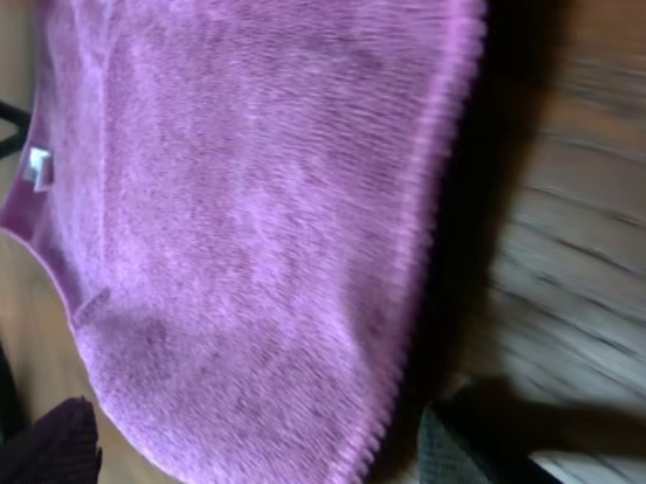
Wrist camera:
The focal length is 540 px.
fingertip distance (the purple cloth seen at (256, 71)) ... 0.084 m
